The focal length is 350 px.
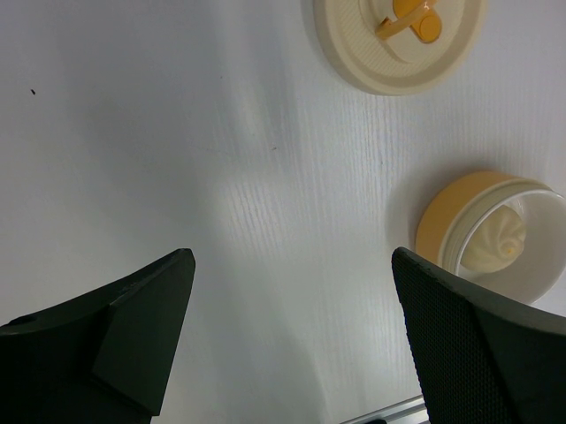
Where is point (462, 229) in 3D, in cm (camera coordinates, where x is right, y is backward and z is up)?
(12.8, -25.0, -1.2)

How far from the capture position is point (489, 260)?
10.73 inches

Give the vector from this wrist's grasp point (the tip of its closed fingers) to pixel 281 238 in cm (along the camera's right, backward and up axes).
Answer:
(-0.6, -12.3, -0.2)

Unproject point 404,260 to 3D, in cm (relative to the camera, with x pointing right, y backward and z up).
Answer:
(4.5, -13.3, -1.8)

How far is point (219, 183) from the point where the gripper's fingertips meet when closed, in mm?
116

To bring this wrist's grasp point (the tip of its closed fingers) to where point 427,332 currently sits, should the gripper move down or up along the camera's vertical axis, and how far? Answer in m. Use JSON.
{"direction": "down", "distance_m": 0.019}

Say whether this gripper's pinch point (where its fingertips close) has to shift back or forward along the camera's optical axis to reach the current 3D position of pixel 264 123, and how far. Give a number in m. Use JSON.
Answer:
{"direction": "forward", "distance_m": 0.090}

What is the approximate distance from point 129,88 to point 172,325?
15.9cm

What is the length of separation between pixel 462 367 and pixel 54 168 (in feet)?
0.80

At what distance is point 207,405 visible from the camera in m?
0.31

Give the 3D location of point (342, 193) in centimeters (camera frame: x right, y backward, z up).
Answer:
(4.3, -27.1, 1.5)

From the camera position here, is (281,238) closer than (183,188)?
No

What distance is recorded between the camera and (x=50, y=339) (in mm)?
64

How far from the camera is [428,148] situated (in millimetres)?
274

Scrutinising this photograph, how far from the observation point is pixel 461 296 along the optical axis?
9.0cm

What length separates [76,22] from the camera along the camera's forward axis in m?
0.20

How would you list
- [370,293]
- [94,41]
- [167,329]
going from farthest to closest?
[370,293], [94,41], [167,329]

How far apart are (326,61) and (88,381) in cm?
22.3

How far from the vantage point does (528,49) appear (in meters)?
0.26

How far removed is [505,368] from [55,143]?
251mm

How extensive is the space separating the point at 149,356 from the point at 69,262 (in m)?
0.18

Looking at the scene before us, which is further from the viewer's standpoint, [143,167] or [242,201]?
[242,201]

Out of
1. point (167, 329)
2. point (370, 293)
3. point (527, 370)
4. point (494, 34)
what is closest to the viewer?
point (527, 370)

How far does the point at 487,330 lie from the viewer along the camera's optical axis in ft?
0.25

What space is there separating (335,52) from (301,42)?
0.95 inches

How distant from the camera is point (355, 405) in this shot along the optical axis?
14.08 inches

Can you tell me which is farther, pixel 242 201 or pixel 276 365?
pixel 276 365
